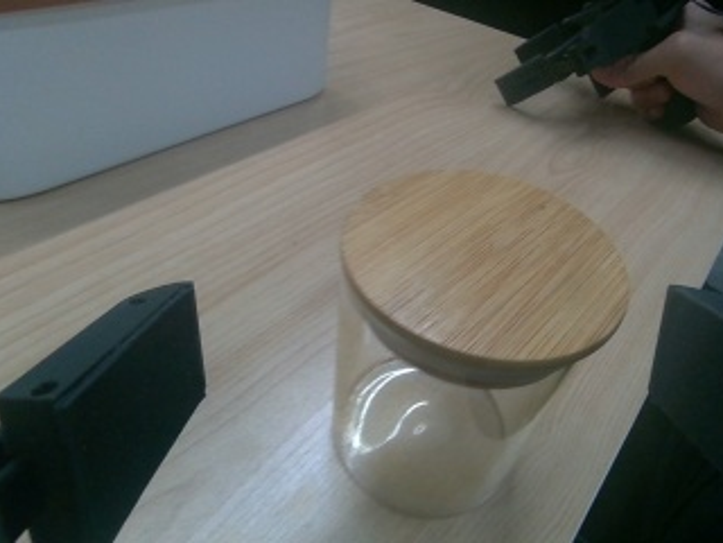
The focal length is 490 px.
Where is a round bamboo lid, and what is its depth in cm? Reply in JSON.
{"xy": [484, 272], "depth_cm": 11.0}
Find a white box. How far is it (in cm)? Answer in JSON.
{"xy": [53, 91], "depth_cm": 22.4}
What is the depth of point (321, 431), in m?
0.170
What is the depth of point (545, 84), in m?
0.355
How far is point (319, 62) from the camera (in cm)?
34.1
